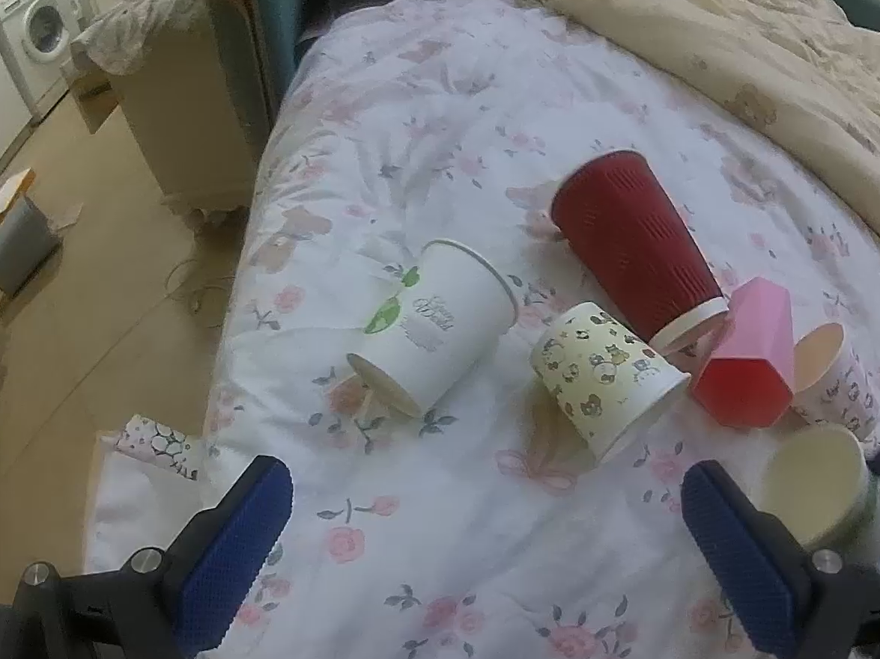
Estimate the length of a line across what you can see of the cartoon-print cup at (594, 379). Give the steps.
Physical span ≈ 5.6 cm
Endpoints: (562, 412), (637, 337)
Span in the image = √((637 − 562)² + (412 − 337)²) = 106 px
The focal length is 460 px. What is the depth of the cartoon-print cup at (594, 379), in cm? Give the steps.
Distance from the camera = focal length × physical span / span in the image = 460 × 5.6 / 106 = 24.3 cm
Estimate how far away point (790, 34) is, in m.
0.58
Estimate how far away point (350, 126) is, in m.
0.38
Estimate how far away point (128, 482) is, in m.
0.48
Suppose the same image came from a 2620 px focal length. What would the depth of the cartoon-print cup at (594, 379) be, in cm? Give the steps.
Distance from the camera = focal length × physical span / span in the image = 2620 × 5.6 / 106 = 138.4 cm
